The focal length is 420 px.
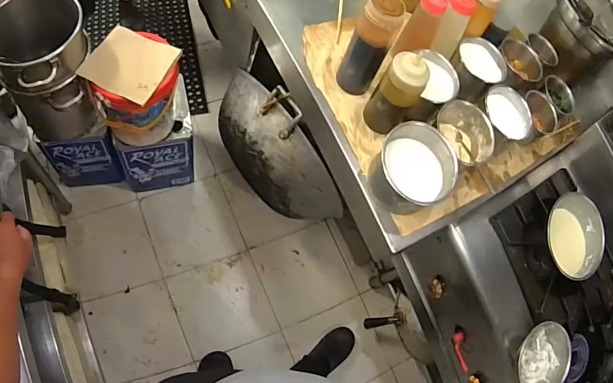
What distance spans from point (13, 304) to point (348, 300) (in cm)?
115.0

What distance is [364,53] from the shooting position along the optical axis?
0.699 metres

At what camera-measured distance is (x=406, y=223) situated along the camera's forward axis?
28.07 inches

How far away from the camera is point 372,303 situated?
1.429 meters

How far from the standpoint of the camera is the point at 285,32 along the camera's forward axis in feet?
2.653

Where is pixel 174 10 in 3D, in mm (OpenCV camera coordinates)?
(-606, -846, 1767)

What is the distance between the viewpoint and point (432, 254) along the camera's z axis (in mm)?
923

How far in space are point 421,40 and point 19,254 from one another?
80.2cm

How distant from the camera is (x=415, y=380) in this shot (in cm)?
134.5

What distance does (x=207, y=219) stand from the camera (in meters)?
1.418

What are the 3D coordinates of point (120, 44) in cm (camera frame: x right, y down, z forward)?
(-45.5, -36.1, 92.0)

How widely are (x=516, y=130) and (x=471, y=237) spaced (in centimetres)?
22.9

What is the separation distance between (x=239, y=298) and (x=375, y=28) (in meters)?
1.003

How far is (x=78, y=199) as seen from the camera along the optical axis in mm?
1353

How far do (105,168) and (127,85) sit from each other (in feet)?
1.606

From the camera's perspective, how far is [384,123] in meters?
0.728

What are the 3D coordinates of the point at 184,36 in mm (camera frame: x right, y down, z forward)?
(-527, -685, 1705)

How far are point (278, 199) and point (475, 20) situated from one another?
678 mm
